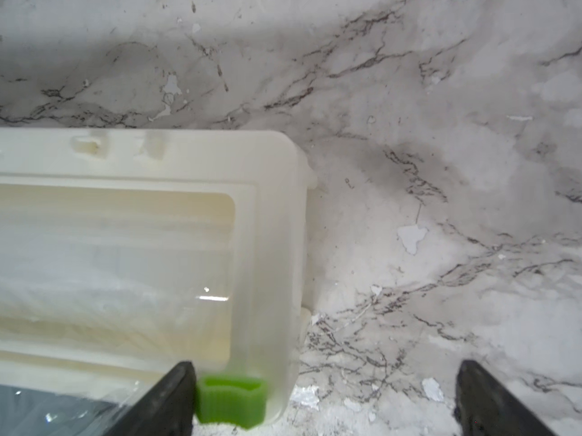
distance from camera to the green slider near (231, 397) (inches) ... 3.6
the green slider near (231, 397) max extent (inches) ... 0.8
